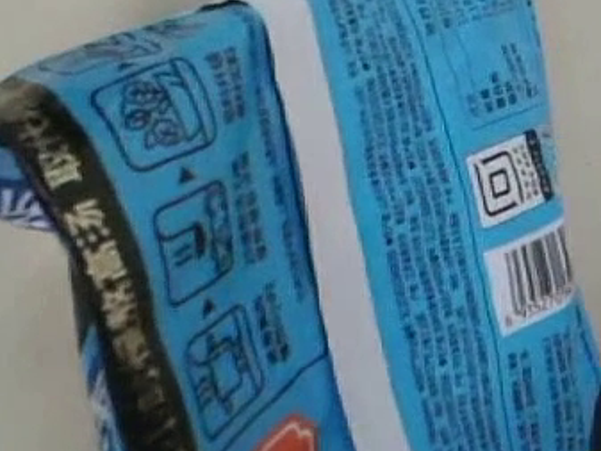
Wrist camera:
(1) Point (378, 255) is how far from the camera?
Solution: 0.156m.
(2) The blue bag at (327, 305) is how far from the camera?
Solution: 0.150m.
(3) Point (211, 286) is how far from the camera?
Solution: 0.133m.
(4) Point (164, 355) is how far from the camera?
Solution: 0.124m.
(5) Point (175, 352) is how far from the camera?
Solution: 0.126m.
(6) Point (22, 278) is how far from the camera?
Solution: 0.184m.
